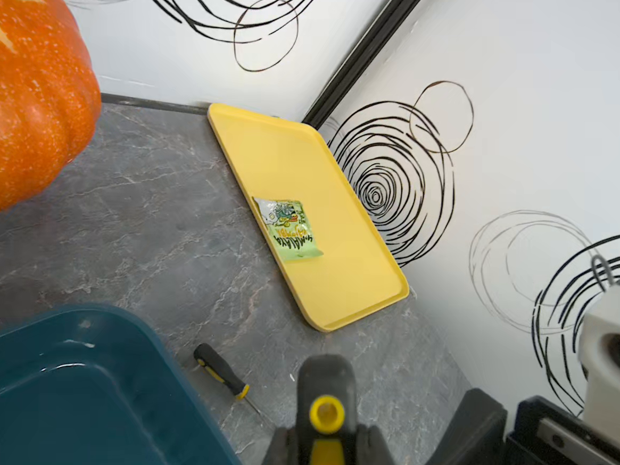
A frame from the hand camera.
### Is it the storage box at (39, 415) or the surface at (379, 41) that's farther from the camera?
The surface at (379, 41).

### What's the length of the vector from the surface at (587, 355) to the surface at (545, 369)? Round it. Don't use digits.
Fifty-seven centimetres.

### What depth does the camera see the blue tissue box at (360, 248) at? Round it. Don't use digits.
Not in the image.

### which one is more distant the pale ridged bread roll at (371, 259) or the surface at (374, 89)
Can't see any pale ridged bread roll.

